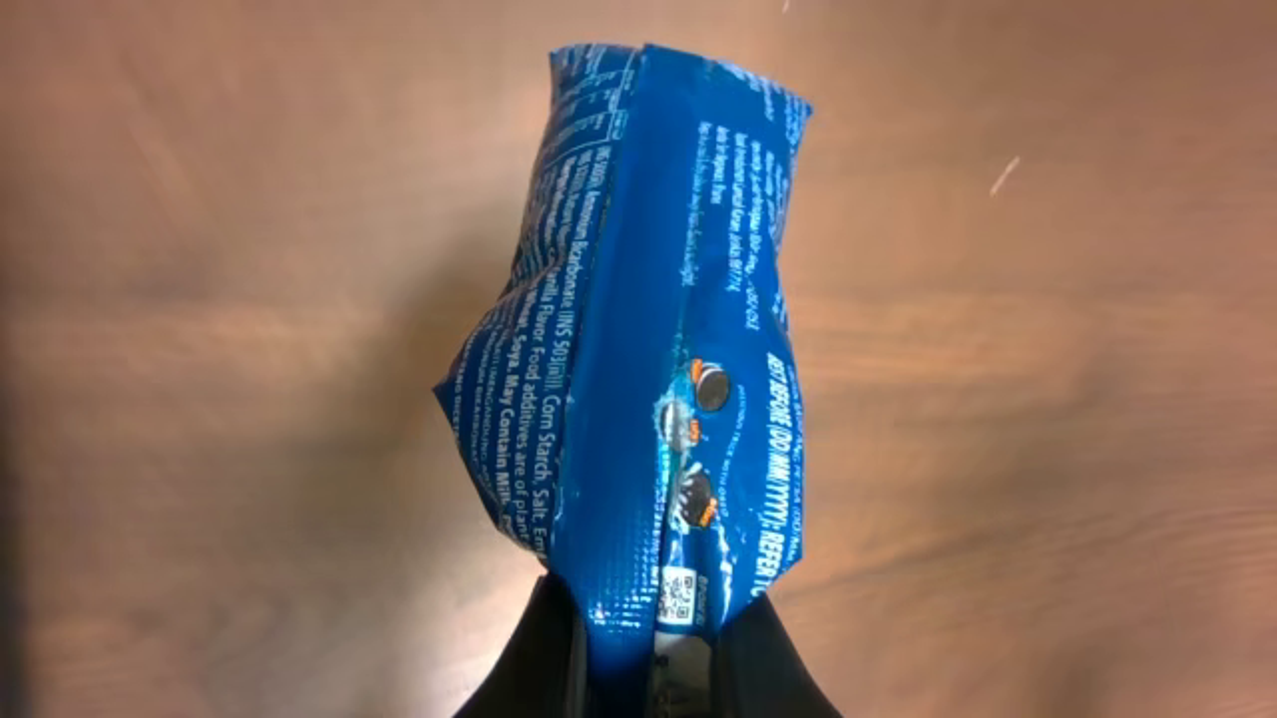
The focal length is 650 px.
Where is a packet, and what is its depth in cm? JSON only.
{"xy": [619, 387], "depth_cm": 7.5}
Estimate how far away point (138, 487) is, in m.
0.33
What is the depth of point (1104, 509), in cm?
46.2
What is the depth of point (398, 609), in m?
0.36
